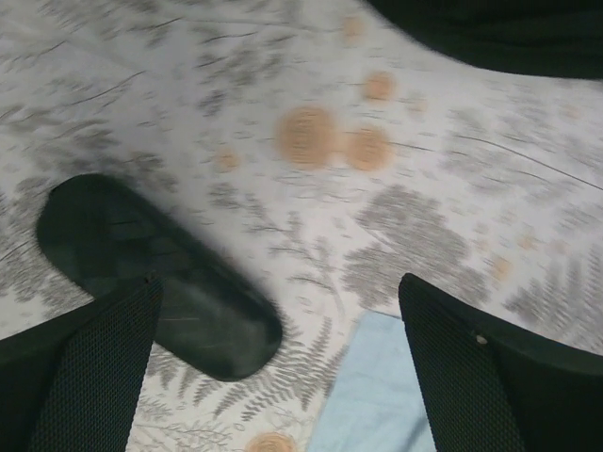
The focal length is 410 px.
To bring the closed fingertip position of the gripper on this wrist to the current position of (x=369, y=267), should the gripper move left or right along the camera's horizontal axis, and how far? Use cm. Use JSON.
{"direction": "right", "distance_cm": 5.5}

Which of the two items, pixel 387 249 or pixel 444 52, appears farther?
pixel 387 249

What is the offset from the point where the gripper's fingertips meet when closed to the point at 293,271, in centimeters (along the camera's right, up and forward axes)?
(0.2, -1.1, 12.5)

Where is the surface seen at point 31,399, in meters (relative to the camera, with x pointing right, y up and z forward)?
(-0.049, -0.032, 0.071)

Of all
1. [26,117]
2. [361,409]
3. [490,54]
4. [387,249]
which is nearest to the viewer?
[26,117]

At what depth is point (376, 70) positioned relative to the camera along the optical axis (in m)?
0.253

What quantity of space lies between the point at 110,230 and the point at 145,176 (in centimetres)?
4.2

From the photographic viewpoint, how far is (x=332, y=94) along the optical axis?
251 mm

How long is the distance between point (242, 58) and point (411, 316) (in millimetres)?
176

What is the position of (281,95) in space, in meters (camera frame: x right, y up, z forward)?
(-0.012, 0.079, 0.245)

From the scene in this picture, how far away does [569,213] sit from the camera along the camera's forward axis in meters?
0.309

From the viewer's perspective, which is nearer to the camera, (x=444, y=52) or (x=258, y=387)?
(x=444, y=52)

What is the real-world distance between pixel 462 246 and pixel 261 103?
174 mm

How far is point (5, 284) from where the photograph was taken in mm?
237

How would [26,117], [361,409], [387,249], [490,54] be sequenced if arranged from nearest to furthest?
[26,117], [490,54], [387,249], [361,409]

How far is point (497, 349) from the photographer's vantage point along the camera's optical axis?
8.4 centimetres

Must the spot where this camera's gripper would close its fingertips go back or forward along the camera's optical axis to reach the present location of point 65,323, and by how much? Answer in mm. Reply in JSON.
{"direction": "back", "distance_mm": 54}

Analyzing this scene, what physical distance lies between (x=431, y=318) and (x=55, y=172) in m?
0.219

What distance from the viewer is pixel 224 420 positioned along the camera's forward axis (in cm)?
29.1

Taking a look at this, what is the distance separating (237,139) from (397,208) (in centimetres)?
11.6

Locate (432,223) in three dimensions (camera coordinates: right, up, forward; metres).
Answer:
(0.092, 0.002, 0.287)

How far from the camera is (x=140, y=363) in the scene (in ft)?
0.414

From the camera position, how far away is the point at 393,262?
0.288 m

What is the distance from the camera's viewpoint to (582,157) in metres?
0.300

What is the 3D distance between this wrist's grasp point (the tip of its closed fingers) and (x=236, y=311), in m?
0.099

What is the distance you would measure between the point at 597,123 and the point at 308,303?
244 mm

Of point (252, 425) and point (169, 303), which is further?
point (252, 425)
